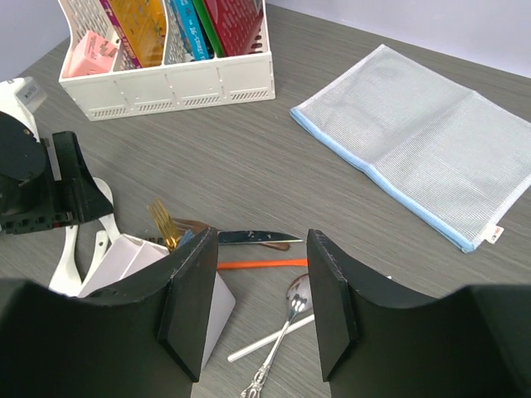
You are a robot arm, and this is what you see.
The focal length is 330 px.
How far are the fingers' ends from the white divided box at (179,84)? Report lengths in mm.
428 mm
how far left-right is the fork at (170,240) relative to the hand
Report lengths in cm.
left: 8.4 cm
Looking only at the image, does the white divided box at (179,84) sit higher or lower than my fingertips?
higher
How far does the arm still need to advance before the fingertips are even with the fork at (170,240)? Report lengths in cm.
7.6 cm
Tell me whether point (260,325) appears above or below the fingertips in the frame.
below
